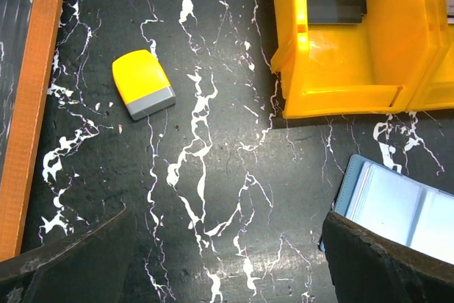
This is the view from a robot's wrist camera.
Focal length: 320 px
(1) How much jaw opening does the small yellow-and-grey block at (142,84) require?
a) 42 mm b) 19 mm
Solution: a
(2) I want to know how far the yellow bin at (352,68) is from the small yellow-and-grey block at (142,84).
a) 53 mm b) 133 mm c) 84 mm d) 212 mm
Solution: d
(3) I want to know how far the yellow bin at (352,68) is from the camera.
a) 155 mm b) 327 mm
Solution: b
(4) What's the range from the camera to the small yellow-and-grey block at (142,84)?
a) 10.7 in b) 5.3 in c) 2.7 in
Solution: a
